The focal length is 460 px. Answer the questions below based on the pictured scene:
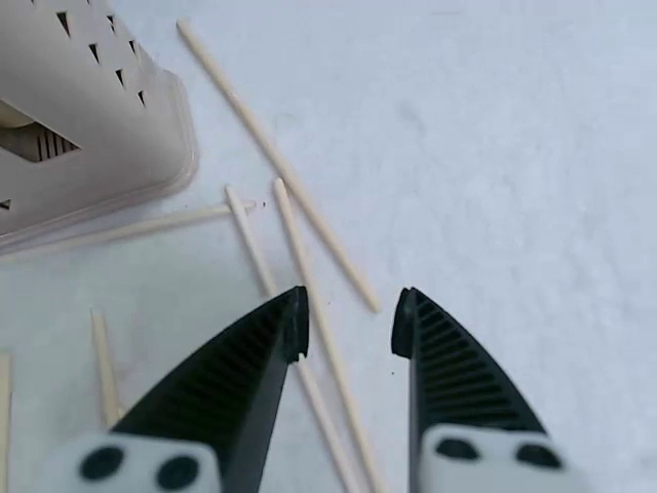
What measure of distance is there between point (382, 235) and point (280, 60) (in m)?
0.108

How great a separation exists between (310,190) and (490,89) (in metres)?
0.098

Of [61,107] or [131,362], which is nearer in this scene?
[61,107]

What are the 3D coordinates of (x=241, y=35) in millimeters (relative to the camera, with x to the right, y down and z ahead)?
(-52, -113, 248)

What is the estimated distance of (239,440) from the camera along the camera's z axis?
82mm

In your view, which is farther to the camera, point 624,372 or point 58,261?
point 58,261

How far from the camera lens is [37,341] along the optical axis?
230 millimetres

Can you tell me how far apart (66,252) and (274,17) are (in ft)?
0.535

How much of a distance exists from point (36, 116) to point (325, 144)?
0.120m

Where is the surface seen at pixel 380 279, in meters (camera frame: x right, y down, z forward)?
(0.019, 0.015, 0.211)

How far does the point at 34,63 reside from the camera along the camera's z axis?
137 millimetres

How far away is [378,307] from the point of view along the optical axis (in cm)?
20.7

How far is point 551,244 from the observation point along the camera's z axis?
0.664 ft

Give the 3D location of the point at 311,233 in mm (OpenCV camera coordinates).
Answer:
(-13, -6, 220)

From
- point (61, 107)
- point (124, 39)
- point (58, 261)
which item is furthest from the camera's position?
point (58, 261)

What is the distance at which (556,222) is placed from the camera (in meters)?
0.204

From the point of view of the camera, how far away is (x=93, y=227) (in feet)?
0.777

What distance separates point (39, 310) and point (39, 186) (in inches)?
2.85

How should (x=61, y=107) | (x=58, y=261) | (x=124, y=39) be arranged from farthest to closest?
(x=58, y=261), (x=124, y=39), (x=61, y=107)

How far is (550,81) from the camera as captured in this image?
21.7cm

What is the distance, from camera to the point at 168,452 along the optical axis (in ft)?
0.245

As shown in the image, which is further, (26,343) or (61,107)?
(26,343)

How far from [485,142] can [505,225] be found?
0.041 meters
